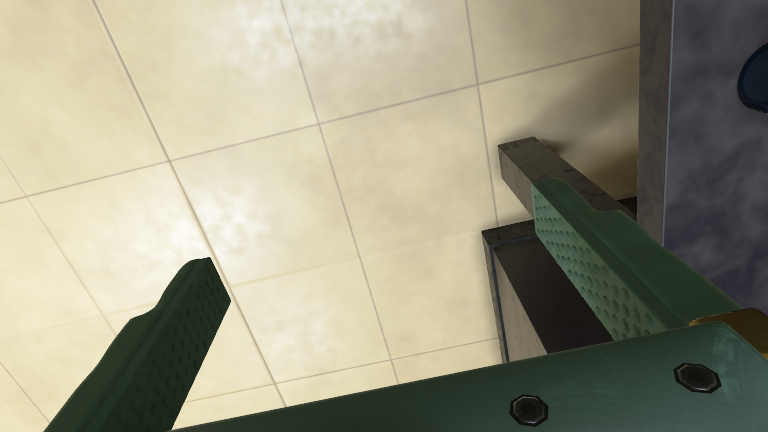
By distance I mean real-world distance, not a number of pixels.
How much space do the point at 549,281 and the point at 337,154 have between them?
628 mm

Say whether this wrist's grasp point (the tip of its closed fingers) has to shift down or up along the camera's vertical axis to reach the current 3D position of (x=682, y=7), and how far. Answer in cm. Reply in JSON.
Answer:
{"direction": "up", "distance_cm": 18.4}

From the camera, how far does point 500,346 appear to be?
147.1cm

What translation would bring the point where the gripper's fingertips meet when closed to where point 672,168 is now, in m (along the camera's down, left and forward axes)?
(-0.056, -0.286, 0.276)

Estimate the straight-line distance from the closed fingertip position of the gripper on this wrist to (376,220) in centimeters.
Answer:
112.4

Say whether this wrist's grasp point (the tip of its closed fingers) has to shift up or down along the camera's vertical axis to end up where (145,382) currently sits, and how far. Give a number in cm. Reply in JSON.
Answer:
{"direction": "down", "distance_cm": 3.0}

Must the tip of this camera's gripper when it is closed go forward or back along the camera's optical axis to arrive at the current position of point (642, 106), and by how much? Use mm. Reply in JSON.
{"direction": "forward", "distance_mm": 291}

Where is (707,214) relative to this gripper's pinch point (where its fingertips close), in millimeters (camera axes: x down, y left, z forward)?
(-11, -337, 299)

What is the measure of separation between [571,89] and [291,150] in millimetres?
750

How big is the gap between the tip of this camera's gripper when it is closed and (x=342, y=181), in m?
1.080

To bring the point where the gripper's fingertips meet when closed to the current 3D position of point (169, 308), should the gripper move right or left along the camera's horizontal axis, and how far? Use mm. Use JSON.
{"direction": "left", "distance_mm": 58}

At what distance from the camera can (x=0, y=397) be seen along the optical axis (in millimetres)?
1522

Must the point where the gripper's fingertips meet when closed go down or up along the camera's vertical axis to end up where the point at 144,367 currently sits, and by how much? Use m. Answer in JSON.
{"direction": "down", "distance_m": 0.027}

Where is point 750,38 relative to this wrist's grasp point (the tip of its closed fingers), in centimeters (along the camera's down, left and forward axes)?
(-16.3, -32.1, 22.7)

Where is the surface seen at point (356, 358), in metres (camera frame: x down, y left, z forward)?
(0.487, 0.094, 1.498)

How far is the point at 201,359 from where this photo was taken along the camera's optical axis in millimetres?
132

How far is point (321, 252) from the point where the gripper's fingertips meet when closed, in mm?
1182

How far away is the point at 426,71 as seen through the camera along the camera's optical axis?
110.2 centimetres

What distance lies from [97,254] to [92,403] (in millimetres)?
1434

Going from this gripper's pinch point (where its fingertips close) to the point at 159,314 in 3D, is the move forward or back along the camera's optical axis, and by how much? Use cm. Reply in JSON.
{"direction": "back", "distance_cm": 2.9}
